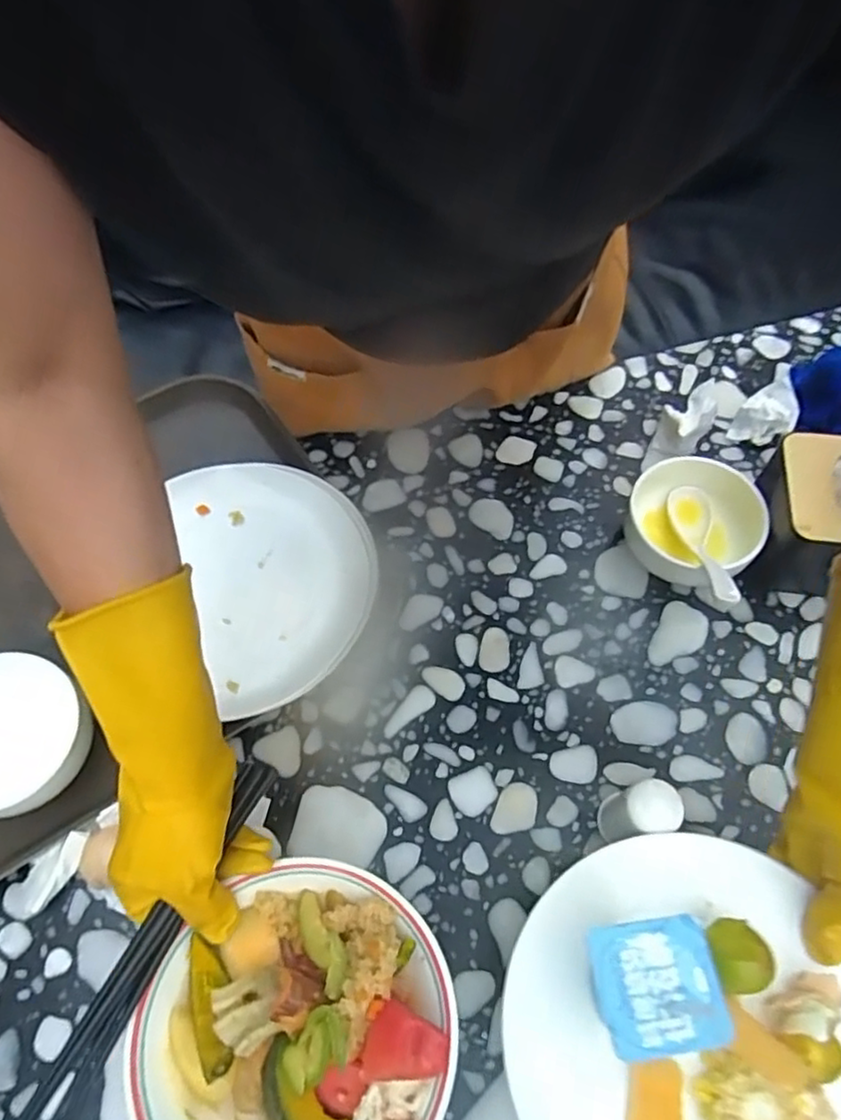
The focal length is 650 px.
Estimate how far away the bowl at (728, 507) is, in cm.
58.2
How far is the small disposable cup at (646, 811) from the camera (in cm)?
46.8
